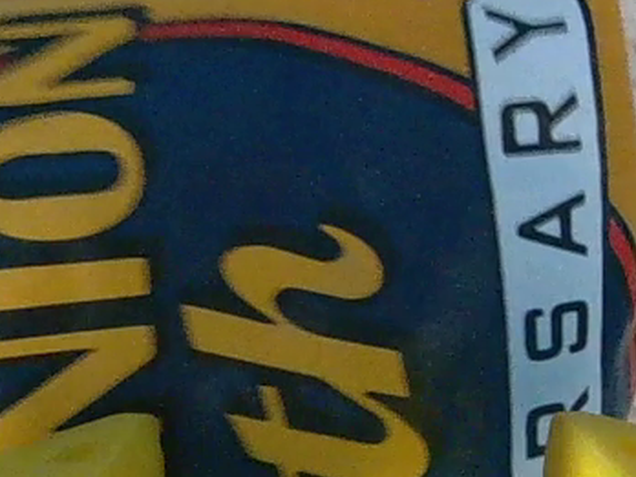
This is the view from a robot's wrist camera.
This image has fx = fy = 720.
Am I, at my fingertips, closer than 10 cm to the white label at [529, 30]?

yes

